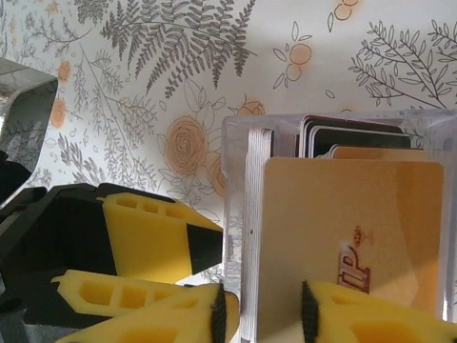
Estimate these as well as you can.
> Need to know: does aligning with the cards at x=362, y=215 require a leftward move of the jaws? Reply YES or NO.
NO
> From the wrist camera's point of view, how high or low is the cards at x=362, y=215 relative to the gripper's aim? (Unit: mm)
up by 15
> Measured only along the gripper's pointing direction, how far away from the fingertips is the cards at x=362, y=215? (Unit: mm) Digits only.
14
